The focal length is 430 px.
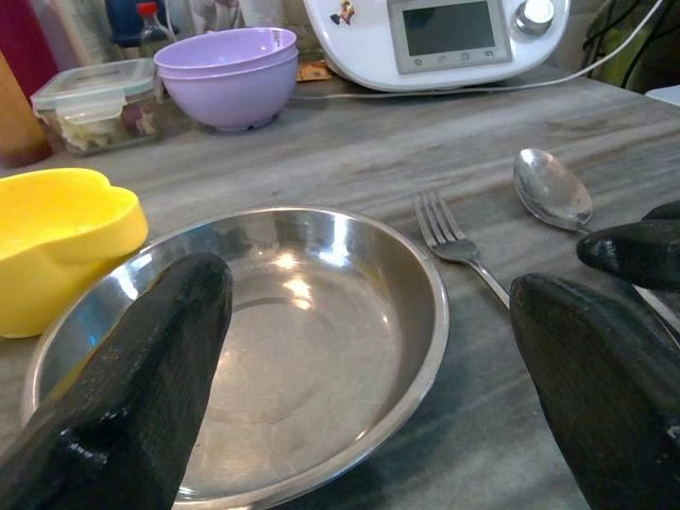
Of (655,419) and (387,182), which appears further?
(387,182)

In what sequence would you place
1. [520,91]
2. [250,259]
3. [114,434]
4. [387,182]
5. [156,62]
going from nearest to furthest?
[114,434]
[250,259]
[387,182]
[156,62]
[520,91]

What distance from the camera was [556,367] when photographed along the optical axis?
81mm

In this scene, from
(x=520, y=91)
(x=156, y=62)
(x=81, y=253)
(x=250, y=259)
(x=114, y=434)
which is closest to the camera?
(x=114, y=434)

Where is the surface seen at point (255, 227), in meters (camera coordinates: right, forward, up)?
(-0.048, 0.237, 0.014)

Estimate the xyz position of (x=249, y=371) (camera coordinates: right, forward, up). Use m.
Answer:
(-0.042, 0.191, -0.052)

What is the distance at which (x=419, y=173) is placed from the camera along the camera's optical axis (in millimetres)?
334

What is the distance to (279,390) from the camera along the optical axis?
181 mm

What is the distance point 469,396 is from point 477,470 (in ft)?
0.098

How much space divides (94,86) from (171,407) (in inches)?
17.68

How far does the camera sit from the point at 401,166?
34.8 cm

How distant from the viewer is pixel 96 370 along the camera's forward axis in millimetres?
60

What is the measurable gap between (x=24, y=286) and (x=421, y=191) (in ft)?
0.779

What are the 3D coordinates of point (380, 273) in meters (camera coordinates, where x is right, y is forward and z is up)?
(0.018, 0.210, -0.010)

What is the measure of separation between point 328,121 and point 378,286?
28.3 cm

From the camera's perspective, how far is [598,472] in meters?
0.069

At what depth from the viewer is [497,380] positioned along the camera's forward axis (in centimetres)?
17.7

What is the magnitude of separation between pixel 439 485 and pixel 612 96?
1.456 ft

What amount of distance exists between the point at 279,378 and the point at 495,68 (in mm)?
405

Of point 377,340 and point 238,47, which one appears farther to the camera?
point 238,47

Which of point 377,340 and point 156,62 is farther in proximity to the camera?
point 156,62

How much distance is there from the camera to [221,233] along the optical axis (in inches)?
9.18

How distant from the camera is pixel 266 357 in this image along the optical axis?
7.72 inches
